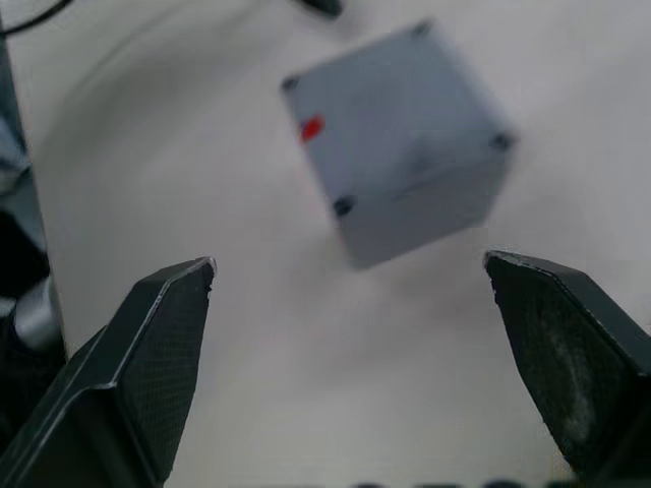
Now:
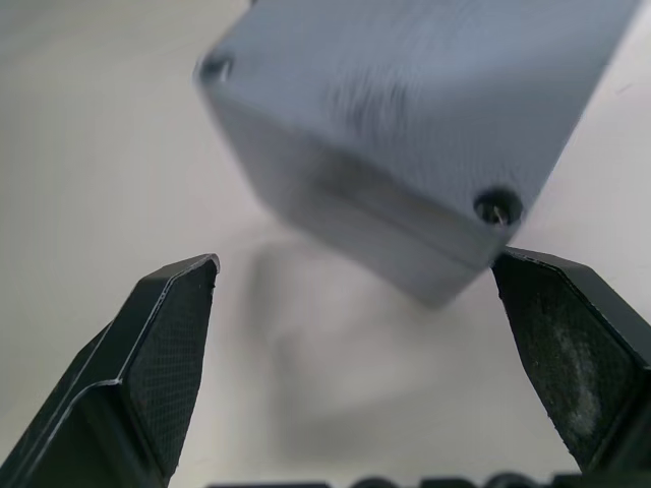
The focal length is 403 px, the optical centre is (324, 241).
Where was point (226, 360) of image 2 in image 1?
[317, 339]
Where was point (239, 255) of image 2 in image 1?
[308, 275]
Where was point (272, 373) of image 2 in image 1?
[348, 340]
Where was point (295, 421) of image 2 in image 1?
[370, 365]
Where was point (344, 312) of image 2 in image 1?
[383, 294]
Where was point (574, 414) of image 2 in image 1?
on the gripper
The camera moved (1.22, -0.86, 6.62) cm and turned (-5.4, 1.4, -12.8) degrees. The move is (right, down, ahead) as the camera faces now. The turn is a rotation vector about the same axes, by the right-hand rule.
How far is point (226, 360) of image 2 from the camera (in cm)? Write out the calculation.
Same point in image 1: (317, 339)
Lens distortion: small
Corrected for the turn = (317, 339) rotated by (5.4, -1.4, 12.8) degrees = (290, 295)
Shift in y = 295 − 360 = -65 px
Pixels from centre = 295 − 241 = 54 px
Depth = (focal length × move down − pixels from centre × move ahead) / shift = (403 × (-0.86) − 54 × 6.62) / (-65) = (-346.58 − 357.48) / (-65) = -704.06 / (-65) = 10.8 cm
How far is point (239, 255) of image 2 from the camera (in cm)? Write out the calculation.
Same point in image 1: (308, 275)
Lens distortion: small
Corrected for the turn = (308, 275) rotated by (5.4, -1.4, 12.8) degrees = (295, 232)
Shift in x = 295 − 239 = 56 px
Pixels from centre = 295 − 324 = -29 px
Depth = (focal length × move right − pixels from centre × move ahead) / shift = (403 × 1.22 − (-29) × 6.62) / 56 = (491.66 − (-191.98)) / 56 = 683.64 / 56 = 12.2 cm
